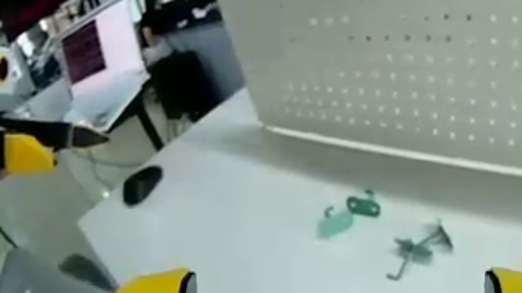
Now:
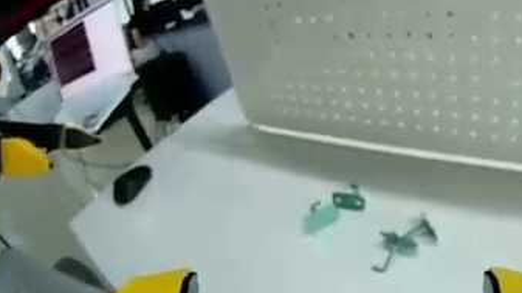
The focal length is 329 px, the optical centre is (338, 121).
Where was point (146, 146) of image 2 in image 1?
[157, 145]
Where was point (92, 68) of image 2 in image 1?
[103, 67]
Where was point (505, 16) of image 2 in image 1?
out of view
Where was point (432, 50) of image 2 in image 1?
[451, 53]
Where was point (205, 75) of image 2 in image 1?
[217, 74]
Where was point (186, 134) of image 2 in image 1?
[198, 134]
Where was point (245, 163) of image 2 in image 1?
[258, 165]
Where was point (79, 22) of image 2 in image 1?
[91, 20]
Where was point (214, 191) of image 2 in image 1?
[226, 193]
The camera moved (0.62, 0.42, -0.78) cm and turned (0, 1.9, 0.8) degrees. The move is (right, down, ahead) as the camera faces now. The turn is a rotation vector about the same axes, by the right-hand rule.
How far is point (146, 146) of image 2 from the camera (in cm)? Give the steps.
Same point in image 1: (157, 145)
Lens distortion: too large to triangulate
Depth by eye ~ 96.5 cm
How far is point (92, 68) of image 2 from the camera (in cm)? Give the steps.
Same point in image 1: (103, 67)
Lens distortion: too large to triangulate
Depth by eye ~ 74.6 cm
